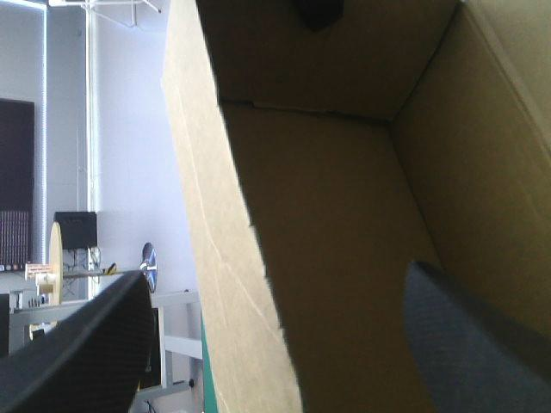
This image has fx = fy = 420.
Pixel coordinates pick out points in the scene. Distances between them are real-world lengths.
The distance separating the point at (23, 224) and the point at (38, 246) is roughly 24.0 centimetres.
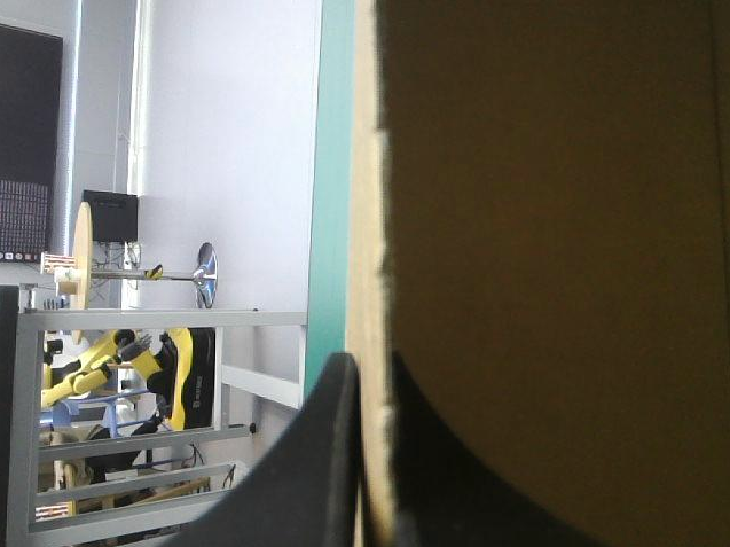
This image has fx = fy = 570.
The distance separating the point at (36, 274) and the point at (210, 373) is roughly 175.1 centimetres.
